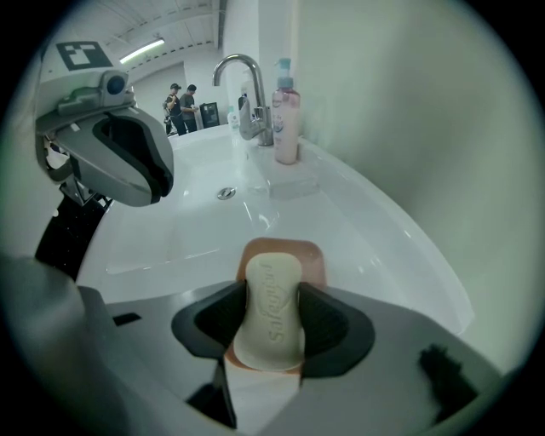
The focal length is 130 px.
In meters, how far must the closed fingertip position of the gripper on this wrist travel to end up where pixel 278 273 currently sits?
0.02

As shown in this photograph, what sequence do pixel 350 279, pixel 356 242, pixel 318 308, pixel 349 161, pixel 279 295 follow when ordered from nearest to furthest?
pixel 318 308
pixel 279 295
pixel 350 279
pixel 356 242
pixel 349 161

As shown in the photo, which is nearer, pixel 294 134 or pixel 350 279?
pixel 350 279

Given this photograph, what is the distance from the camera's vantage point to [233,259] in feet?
0.45

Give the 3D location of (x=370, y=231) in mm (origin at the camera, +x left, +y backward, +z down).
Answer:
(-113, -130, 15)

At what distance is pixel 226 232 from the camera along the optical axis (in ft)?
1.02

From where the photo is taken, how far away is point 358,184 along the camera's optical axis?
0.15 metres

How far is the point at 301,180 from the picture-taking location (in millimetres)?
214

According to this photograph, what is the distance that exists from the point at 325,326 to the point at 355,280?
76 millimetres

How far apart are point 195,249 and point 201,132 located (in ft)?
2.05

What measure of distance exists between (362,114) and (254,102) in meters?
0.29

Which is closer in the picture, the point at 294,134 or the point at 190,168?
the point at 294,134

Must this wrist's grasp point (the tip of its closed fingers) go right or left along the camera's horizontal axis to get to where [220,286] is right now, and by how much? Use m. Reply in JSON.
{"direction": "left", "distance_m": 0.031}

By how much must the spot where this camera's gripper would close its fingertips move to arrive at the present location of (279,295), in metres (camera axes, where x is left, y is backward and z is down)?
(-0.012, 0.018, 0.006)

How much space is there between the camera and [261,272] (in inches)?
3.87

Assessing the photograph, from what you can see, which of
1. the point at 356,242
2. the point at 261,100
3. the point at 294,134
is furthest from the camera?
the point at 261,100

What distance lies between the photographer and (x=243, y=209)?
1.185 feet

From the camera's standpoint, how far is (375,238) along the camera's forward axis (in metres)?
0.12

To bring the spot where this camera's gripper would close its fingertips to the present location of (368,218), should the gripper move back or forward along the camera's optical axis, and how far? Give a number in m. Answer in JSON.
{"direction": "forward", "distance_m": 0.027}

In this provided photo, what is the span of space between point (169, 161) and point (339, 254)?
190 millimetres

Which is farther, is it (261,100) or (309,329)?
(261,100)

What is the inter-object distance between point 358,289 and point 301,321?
0.226 ft

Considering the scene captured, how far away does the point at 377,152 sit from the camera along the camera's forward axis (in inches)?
10.03

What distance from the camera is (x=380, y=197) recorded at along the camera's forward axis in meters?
0.12

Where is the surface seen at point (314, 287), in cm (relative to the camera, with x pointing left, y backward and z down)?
(-3.0, -8.6, 5.1)

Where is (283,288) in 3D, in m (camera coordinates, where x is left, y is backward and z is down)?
(-0.008, -0.092, 0.054)

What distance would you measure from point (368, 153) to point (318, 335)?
0.40m
